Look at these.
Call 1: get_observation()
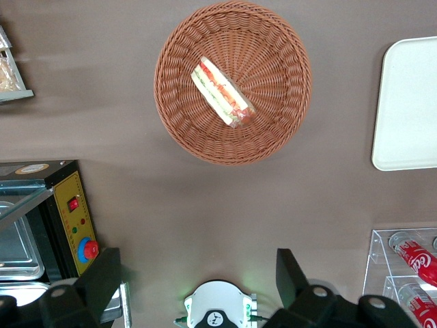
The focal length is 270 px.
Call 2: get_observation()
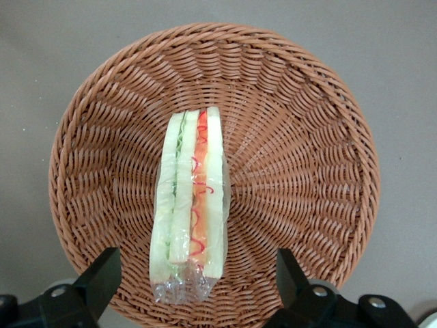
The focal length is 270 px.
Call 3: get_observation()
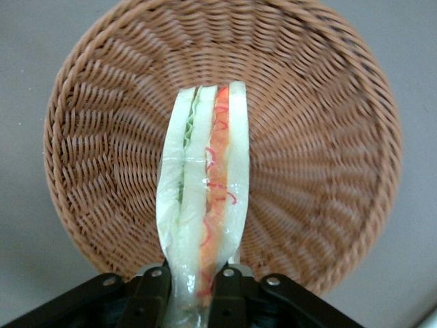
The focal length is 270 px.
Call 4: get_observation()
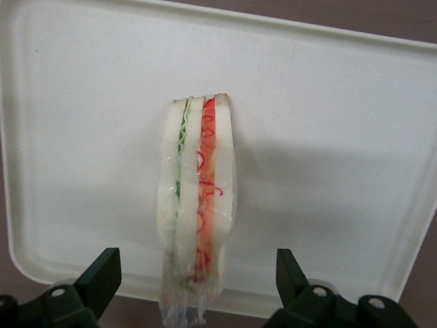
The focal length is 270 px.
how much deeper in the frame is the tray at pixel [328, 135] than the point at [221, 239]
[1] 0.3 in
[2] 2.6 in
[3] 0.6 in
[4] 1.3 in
[2]
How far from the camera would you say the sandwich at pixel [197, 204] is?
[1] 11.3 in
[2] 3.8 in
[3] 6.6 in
[3]
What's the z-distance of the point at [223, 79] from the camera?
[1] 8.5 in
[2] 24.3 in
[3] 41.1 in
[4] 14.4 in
[1]
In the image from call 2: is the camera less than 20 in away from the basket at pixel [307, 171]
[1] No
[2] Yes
[2]
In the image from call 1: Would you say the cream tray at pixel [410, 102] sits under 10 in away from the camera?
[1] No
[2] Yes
[1]
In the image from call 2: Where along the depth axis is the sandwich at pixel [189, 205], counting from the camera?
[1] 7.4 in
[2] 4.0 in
[1]
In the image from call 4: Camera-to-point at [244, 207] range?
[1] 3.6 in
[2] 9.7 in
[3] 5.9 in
[2]
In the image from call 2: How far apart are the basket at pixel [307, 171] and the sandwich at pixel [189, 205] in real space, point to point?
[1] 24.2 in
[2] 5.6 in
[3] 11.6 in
[2]
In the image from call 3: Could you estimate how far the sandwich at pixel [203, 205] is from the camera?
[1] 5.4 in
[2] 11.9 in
[1]
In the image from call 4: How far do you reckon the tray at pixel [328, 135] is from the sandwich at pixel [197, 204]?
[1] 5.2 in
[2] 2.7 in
[1]
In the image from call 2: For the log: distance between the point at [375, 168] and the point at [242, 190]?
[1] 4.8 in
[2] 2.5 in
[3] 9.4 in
[1]
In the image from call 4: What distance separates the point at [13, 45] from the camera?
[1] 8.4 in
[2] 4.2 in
[1]
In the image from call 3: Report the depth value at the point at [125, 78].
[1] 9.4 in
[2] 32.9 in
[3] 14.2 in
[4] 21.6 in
[1]
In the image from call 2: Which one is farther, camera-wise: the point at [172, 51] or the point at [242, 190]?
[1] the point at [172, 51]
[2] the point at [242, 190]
[2]
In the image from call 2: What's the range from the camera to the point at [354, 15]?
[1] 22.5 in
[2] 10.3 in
[2]
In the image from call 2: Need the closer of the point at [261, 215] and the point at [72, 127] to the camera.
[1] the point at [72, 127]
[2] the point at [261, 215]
[1]
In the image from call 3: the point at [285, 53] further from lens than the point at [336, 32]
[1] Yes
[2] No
[1]
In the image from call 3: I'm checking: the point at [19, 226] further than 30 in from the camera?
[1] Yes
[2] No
[2]
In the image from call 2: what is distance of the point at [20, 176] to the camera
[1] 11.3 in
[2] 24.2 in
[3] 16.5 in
[1]
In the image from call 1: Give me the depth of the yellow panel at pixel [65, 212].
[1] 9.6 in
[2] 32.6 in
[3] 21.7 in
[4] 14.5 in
[3]
